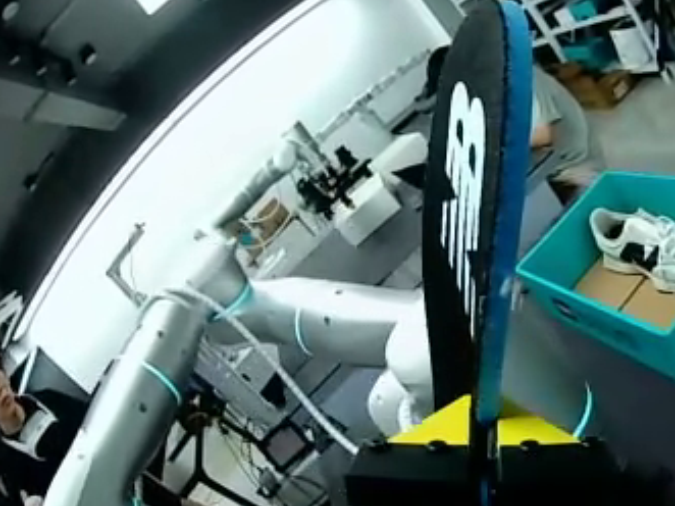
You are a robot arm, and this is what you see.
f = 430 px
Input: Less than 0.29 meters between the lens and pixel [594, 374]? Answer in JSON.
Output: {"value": false}
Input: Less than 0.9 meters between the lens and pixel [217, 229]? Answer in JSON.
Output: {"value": false}
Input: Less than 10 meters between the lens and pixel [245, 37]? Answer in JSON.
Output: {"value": true}
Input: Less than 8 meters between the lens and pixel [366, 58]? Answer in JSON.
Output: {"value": true}
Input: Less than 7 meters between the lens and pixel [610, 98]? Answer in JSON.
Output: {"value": true}
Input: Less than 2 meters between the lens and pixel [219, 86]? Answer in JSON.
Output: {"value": false}
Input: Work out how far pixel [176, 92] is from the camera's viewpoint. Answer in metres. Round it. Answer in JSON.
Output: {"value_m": 4.4}
